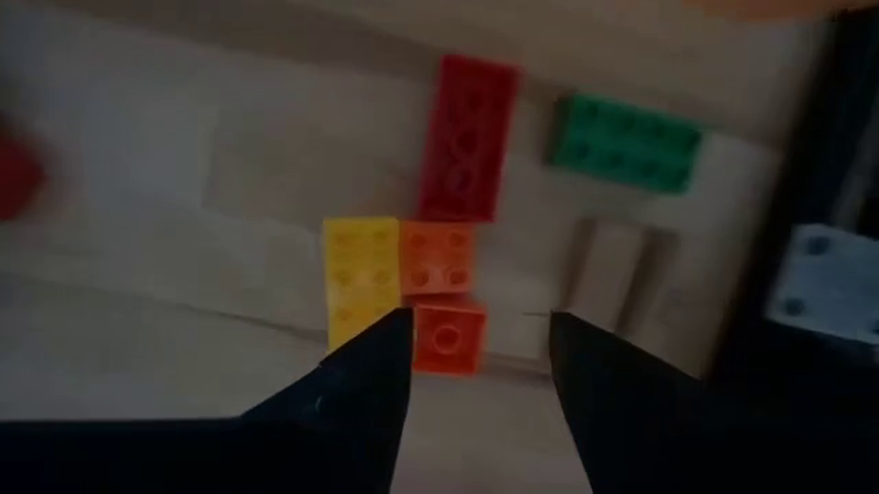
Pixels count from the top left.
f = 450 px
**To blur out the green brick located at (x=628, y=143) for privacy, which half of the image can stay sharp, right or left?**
Left.

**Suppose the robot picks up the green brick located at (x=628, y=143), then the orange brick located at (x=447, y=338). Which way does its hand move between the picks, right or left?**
Left.

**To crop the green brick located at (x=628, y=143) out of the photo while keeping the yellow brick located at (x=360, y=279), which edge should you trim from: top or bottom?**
Top.

